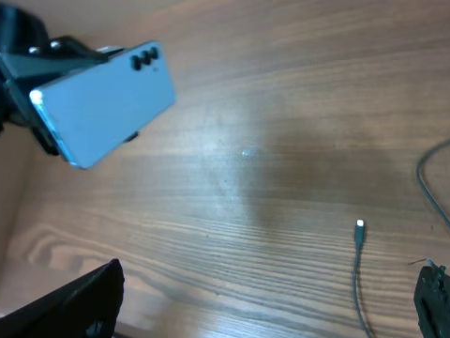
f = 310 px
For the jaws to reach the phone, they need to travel 0.145 m left, 0.015 m up and 0.178 m forward.
